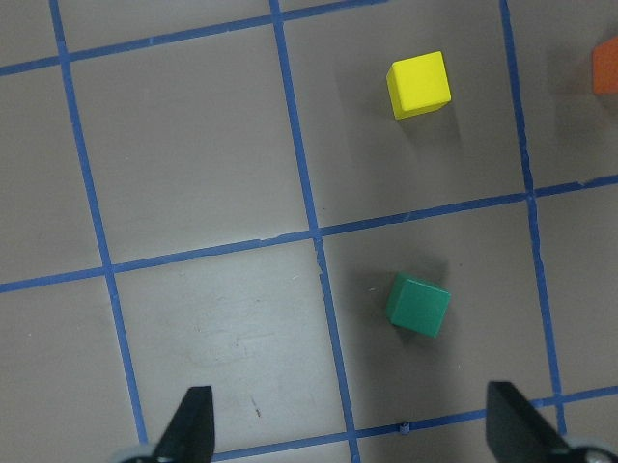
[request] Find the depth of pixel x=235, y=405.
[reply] About 519 mm
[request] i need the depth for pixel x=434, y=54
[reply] About 440 mm
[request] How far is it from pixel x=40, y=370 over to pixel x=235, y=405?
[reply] About 230 mm
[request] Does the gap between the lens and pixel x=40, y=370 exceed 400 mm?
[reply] Yes
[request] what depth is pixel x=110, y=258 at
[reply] About 508 mm
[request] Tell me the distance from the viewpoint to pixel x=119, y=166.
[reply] About 500 mm
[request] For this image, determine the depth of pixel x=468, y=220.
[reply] About 500 mm
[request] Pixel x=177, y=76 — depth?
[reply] About 492 mm
